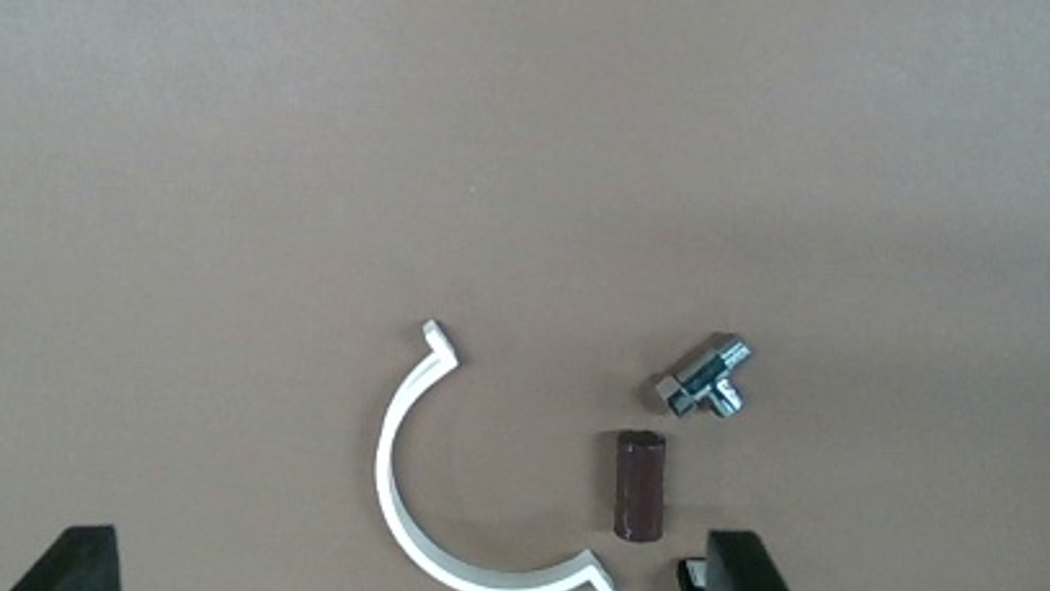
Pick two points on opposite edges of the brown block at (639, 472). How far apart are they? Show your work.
Physical size ≈ 6.8 cm
Opposite edges: (639, 432), (639, 543)
Size in pixels = 543 − 432 = 111 px
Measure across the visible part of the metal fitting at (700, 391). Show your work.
Physical size ≈ 5.7 cm
Opposite edges: (673, 413), (749, 355)
Size in pixels = √((749 − 673)² + (413 − 355)²) = 96 px
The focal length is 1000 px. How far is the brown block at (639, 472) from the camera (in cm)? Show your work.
Distance = focal length × physical size ÷ size in pixels = 1000 × 6.8 ÷ 111 = 61.3 cm
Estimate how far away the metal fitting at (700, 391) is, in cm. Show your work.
Distance = focal length × physical size ÷ size in pixels = 1000 × 5.7 ÷ 96 = 59.4 cm
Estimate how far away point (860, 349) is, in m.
0.613
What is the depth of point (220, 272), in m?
0.606
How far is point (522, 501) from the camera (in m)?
0.621
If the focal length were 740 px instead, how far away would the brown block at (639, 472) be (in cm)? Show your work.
Distance = focal length × physical size ÷ size in pixels = 740 × 6.8 ÷ 111 = 45.3 cm
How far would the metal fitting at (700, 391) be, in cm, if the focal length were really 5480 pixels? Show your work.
Distance = focal length × physical size ÷ size in pixels = 5480 × 5.7 ÷ 96 = 325.4 cm
